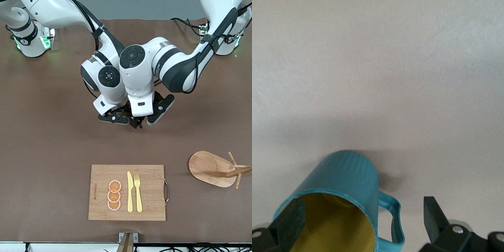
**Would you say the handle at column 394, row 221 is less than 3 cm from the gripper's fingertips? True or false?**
false

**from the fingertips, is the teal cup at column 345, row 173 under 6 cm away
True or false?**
true

